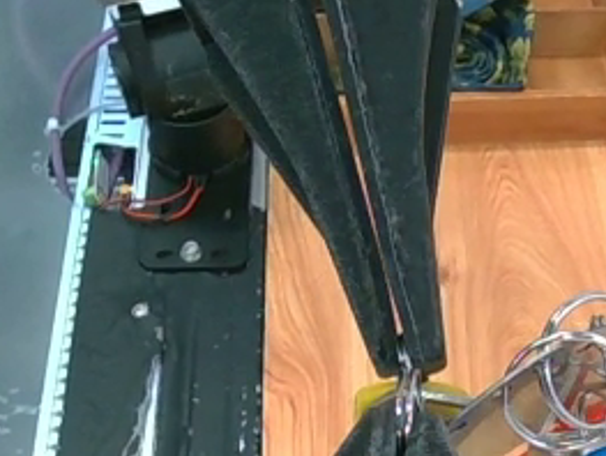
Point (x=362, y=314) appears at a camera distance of 14.6cm.
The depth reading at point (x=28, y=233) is 63.5cm.
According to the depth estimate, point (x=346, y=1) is 13.0cm from the camera.
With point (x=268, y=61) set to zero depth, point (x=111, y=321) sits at 45.6cm.
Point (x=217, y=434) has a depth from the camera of 54.1cm.
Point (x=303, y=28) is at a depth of 13.2cm.
